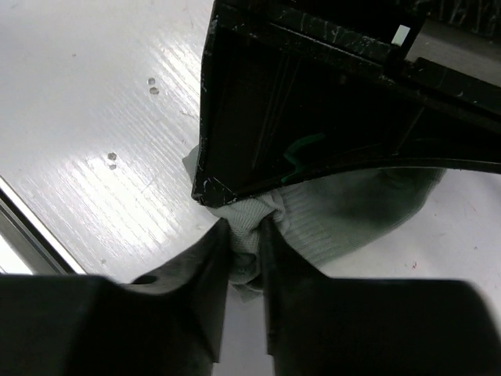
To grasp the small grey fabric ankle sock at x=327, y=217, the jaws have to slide right.
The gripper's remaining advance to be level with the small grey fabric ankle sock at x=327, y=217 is 0.2in.
